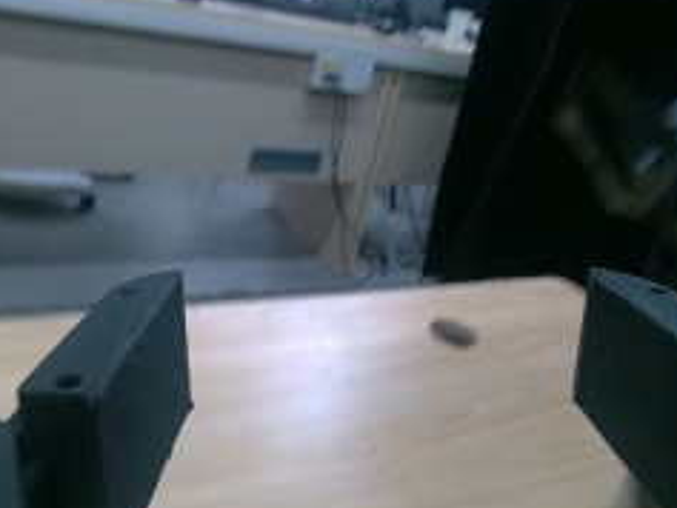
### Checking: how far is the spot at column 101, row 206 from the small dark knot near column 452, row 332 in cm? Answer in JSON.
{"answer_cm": 172.4}

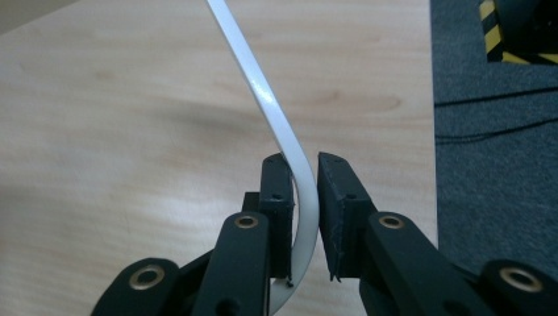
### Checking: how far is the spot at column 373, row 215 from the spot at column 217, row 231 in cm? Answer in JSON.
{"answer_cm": 11.7}

